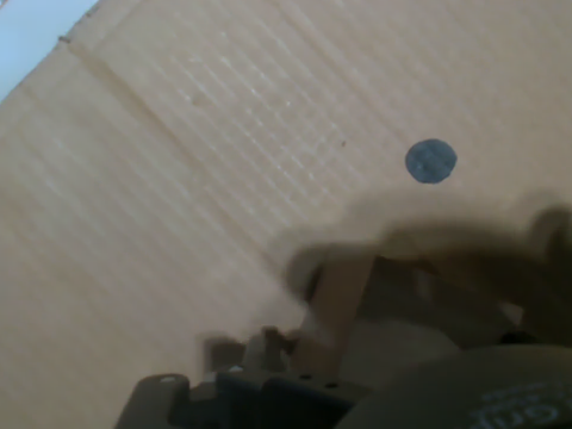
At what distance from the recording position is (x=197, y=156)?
0.25 meters

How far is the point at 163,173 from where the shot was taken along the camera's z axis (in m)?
0.25

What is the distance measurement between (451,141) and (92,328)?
0.607ft

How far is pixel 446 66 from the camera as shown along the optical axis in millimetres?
248

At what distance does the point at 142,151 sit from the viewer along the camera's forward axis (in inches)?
9.68

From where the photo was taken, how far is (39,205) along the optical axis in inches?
9.61

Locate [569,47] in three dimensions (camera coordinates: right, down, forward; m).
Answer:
(0.130, -0.077, 0.248)

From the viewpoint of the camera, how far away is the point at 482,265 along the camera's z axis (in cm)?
25.2

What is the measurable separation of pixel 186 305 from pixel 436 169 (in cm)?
13.1

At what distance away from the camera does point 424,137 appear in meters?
0.25

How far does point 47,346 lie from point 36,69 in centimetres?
12.4

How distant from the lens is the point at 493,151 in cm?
25.0

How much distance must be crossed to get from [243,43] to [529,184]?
0.15m

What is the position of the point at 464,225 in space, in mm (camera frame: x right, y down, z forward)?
(83, 5, 251)

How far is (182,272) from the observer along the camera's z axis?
247mm

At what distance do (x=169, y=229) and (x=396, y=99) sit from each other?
0.12 meters

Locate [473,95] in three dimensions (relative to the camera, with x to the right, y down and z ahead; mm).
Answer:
(87, -55, 248)

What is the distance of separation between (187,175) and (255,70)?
0.06 meters
